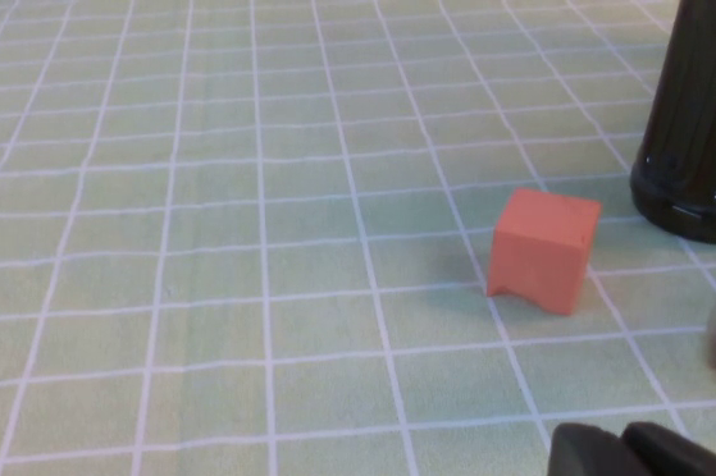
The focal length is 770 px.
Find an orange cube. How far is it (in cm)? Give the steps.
Location: (543, 250)
Edges: (528, 299), (553, 195)
Size in pixels = sqrt((553 - 528)^2 + (299 - 195)^2) = 107 px
Physical size: about 4.5 cm
Depth = focal length * physical size / size in pixels = 770 * 4.5 / 107 = 32.4 cm
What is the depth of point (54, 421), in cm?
29.1
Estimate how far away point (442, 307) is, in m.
0.328
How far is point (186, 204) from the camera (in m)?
0.397
